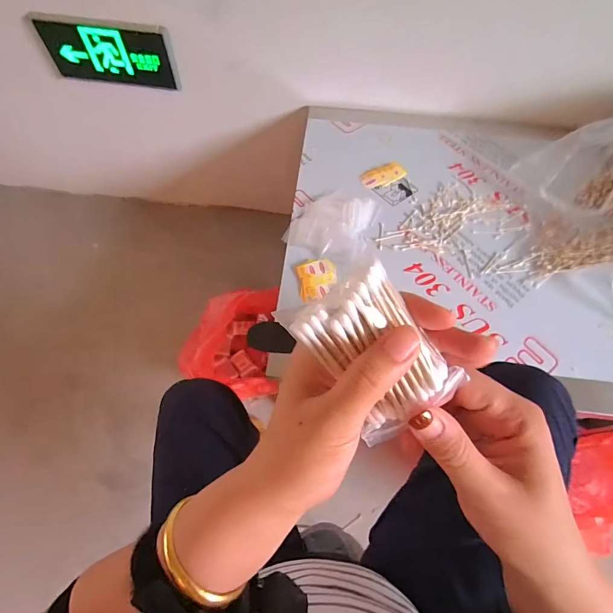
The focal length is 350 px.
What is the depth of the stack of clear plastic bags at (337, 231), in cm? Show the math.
Edges: (289, 227), (370, 227)
Physical size ≈ 18.5 cm
Size in the image = 370 − 289 = 81 px
Distance from the camera = focal length × physical size ÷ size in the image = 350 × 18.5 ÷ 81 = 79.9 cm
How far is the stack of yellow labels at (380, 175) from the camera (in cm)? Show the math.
Edges: (361, 183), (404, 169)
Physical size ≈ 11.3 cm
Size in the image = √((404 − 361)² + (183 − 169)²) = 45 px
Distance from the camera = focal length × physical size ÷ size in the image = 350 × 11.3 ÷ 45 = 87.9 cm
